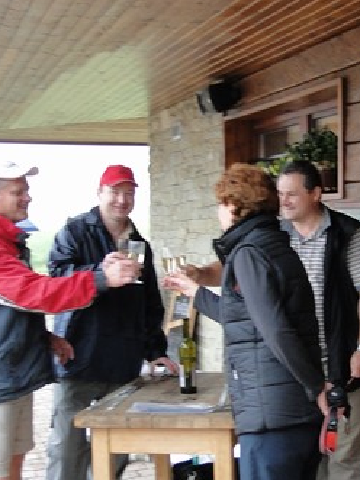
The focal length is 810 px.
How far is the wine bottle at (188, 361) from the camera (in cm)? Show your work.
Endpoints: (187, 319), (187, 394)
Physical size ~ 31.5 cm
Size in the image = 394 - 319 = 75 px
Depth = focal length * physical size / size in the image = 810 * 31.5 / 75 = 340.2 cm
